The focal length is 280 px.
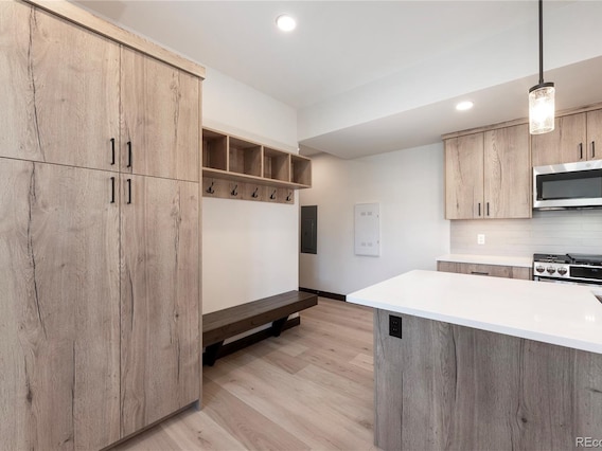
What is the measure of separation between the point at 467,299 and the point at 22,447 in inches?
89.9

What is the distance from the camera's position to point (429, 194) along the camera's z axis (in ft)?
12.6

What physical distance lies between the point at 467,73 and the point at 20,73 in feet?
9.68

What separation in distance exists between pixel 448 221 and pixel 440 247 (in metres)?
0.37

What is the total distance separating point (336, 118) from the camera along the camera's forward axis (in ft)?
10.6

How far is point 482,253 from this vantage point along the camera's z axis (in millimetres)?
3467

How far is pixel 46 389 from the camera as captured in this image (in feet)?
4.49

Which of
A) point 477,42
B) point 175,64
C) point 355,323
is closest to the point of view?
point 175,64

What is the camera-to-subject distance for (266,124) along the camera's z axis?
128 inches

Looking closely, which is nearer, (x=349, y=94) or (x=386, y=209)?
(x=349, y=94)

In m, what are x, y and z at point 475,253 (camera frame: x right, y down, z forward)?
(2.26, 0.36, 3.52)

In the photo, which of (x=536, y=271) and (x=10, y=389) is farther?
(x=536, y=271)

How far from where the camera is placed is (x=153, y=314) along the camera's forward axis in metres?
1.72

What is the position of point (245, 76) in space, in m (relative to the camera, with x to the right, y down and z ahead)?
(-0.57, -1.54, 2.87)

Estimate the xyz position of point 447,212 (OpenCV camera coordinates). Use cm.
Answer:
(185, -17, 344)

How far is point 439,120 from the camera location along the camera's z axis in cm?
292

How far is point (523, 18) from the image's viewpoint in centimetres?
200

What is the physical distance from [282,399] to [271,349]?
33.9 inches

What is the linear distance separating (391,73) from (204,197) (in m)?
2.22

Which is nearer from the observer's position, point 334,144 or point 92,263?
point 92,263

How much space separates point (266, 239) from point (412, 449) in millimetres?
2303

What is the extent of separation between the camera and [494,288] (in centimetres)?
165

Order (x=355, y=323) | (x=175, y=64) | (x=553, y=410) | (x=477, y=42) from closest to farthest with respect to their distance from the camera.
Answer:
(x=553, y=410) → (x=175, y=64) → (x=477, y=42) → (x=355, y=323)
